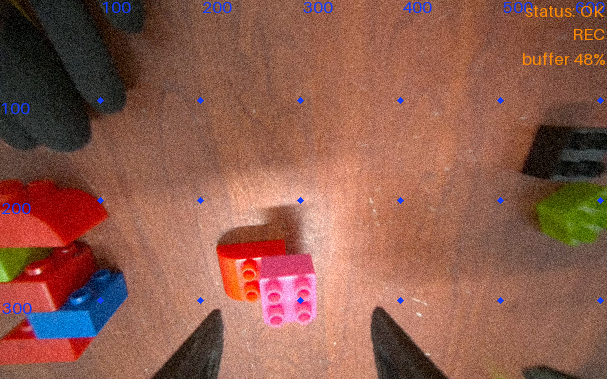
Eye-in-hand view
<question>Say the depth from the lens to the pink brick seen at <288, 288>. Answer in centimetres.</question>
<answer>12.4</answer>
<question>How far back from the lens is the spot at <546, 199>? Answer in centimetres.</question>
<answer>16.4</answer>
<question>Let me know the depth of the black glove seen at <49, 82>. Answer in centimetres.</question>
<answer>9.8</answer>
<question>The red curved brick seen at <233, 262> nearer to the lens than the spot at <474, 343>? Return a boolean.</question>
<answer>True</answer>
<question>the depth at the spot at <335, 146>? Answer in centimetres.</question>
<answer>13.9</answer>
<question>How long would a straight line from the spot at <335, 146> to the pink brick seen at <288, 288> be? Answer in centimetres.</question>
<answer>8.7</answer>
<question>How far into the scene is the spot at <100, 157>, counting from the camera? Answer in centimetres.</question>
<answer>12.8</answer>
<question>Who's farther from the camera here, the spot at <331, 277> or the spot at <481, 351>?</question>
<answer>spot at <481, 351></answer>
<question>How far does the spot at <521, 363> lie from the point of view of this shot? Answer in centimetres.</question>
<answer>23.9</answer>
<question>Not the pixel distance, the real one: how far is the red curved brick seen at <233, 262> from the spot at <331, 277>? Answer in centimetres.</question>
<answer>8.1</answer>
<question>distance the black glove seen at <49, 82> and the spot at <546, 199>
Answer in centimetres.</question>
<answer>31.8</answer>
